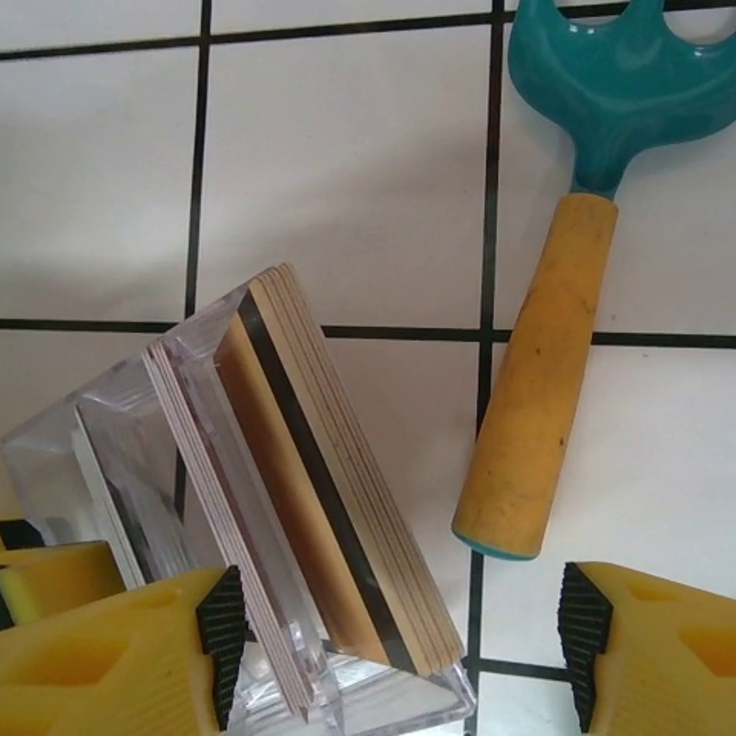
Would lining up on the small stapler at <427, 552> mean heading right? not found
Where in the image can you see a teal toy rake? <549, 399>
